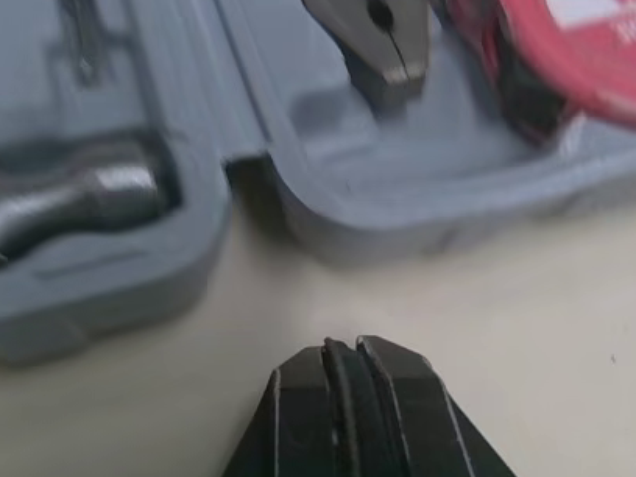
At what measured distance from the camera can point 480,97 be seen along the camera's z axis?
0.431ft

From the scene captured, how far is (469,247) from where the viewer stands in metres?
0.12

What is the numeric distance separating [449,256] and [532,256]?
0.02 m

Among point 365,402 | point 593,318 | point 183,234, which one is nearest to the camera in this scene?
point 365,402

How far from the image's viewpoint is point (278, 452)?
0.213 feet

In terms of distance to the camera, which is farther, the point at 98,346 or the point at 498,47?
the point at 498,47

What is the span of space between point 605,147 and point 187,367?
0.09 m

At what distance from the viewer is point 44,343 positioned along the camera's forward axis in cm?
9.8

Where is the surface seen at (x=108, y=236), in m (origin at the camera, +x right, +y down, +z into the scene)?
(-0.033, 0.000, 0.097)

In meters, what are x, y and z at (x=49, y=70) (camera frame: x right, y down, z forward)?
(-0.050, -0.031, 0.116)

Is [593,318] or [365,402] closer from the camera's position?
[365,402]

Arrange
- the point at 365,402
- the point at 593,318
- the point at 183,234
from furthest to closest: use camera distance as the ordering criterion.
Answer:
the point at 593,318, the point at 183,234, the point at 365,402

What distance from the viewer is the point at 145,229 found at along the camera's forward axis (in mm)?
98

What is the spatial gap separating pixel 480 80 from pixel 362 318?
0.192ft

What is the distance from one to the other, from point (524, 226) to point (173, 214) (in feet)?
0.23

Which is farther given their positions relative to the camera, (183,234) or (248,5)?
(248,5)

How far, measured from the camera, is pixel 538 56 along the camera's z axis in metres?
0.12

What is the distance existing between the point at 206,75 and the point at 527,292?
7.3 cm

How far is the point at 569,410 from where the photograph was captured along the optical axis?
4.21 inches

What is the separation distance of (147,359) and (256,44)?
63 mm

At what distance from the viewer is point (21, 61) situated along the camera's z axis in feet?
0.38

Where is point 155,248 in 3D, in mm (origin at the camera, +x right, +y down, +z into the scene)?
(-25, 2, 95)

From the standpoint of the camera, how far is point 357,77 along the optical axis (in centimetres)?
12.7
